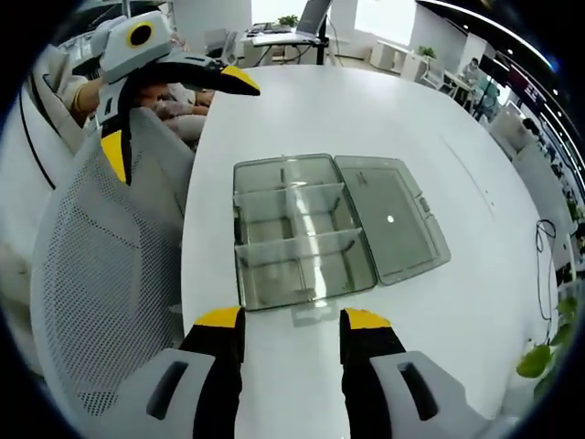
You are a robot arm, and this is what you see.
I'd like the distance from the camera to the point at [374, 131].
13.1 inches

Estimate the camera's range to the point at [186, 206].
9.3 inches

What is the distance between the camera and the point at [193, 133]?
32.2 inches

